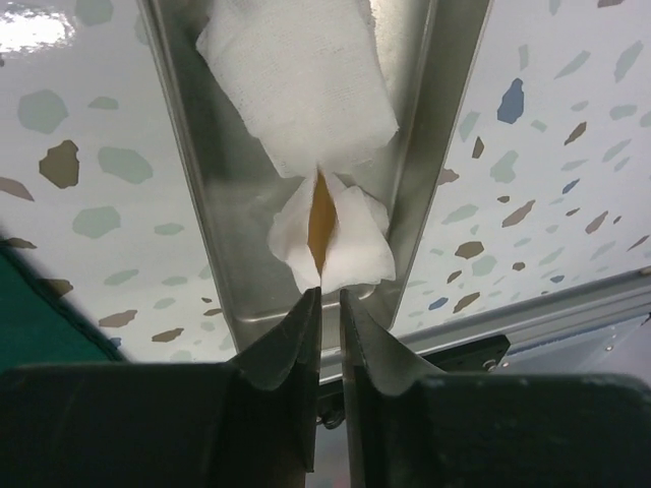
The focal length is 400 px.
The depth of pixel column 550, row 169 is 209 millimetres.
As far as I can tell, pixel column 214, row 420 is 36 millimetres from the camera.
Seen from the camera, pixel column 109, row 198 lies at a depth of 150 millimetres.
The Euclidean distance from pixel column 214, row 420 to pixel column 109, row 198 measures 140 millimetres.
From the viewpoint of this photo, pixel column 515, row 239 is 251 millimetres away.
